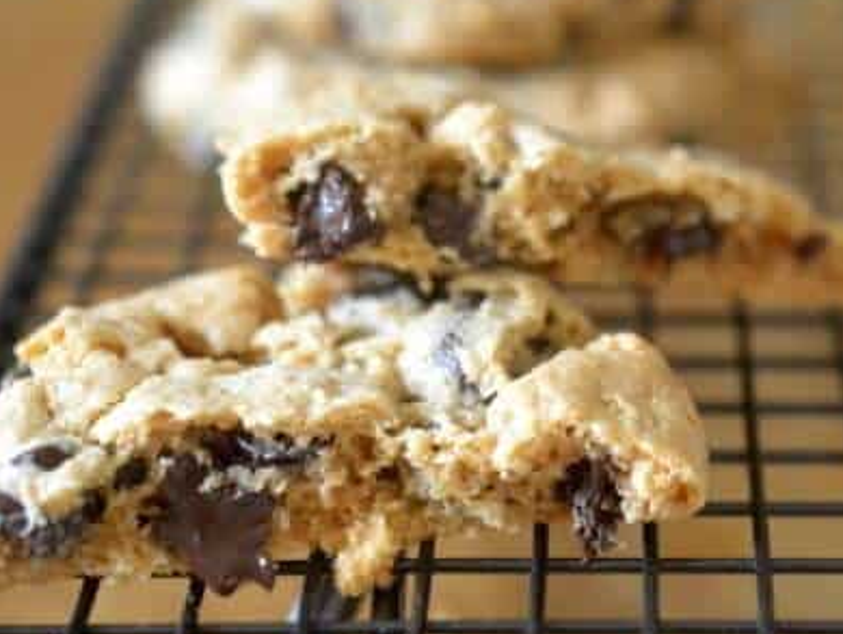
Lengthwise, the dark chocolate chunk at column 212, row 526 comes in at around 1.4 centimeters.
